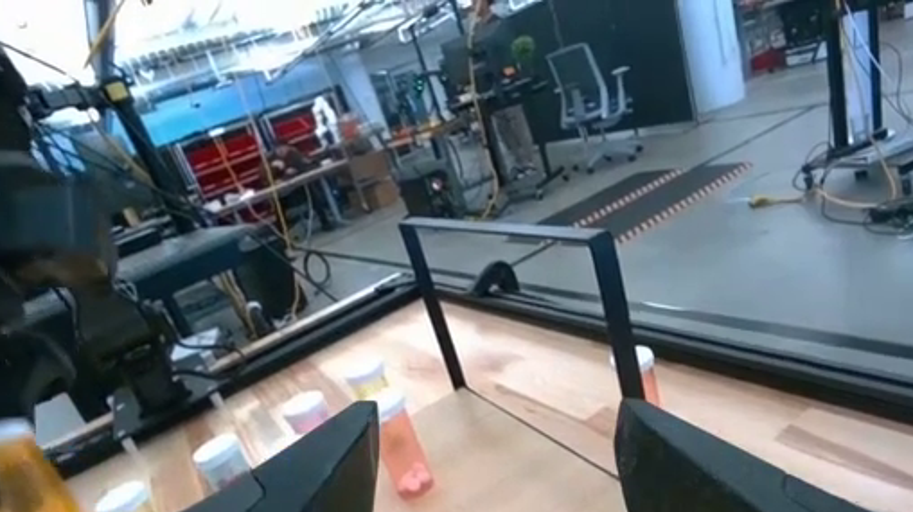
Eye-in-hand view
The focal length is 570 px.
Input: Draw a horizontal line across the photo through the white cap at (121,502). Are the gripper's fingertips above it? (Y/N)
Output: Y
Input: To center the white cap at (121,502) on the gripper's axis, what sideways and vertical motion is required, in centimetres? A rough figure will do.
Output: left 20 cm, down 17 cm
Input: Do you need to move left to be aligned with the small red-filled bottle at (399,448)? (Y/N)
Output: Y
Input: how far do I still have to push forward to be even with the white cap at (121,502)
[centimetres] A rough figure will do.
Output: 19 cm
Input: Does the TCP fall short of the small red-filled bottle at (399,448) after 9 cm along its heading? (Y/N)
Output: Y
